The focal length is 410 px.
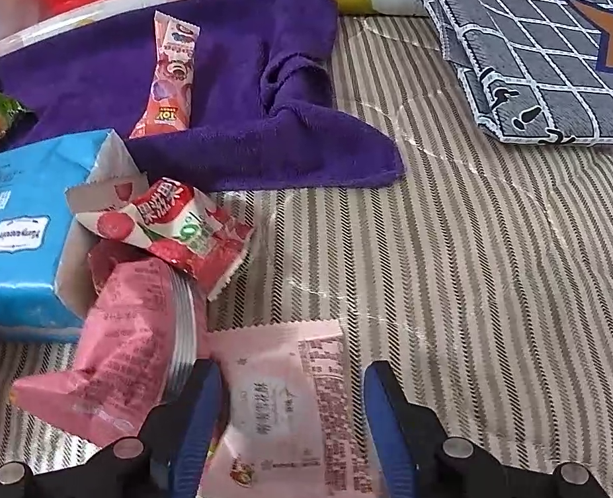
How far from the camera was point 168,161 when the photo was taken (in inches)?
7.53

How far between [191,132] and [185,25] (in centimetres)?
14.7

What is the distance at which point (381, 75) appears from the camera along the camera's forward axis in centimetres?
27.3

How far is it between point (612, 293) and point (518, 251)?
5.9 cm

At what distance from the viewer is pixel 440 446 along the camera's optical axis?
74mm

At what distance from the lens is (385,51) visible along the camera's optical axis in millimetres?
294

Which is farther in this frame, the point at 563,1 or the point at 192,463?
the point at 563,1

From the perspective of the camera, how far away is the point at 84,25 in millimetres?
302

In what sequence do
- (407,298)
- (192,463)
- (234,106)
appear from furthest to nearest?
(234,106) > (407,298) > (192,463)

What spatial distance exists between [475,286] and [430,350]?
0.039 meters

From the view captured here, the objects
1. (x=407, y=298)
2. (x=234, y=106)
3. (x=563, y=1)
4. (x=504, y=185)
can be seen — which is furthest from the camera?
(x=563, y=1)

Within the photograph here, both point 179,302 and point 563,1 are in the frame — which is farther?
point 563,1

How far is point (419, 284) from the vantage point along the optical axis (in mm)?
174

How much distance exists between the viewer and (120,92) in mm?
270

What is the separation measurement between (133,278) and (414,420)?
95mm

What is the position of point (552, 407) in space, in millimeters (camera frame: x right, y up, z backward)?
(102, -63, -136)

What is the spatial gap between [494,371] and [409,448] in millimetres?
93

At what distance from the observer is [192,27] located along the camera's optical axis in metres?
0.274

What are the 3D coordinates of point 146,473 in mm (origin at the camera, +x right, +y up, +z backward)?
(-31, -44, -66)

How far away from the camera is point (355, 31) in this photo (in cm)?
31.7

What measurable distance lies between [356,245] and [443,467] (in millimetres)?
127

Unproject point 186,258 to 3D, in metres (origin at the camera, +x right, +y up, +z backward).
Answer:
(-0.043, -0.003, -0.142)
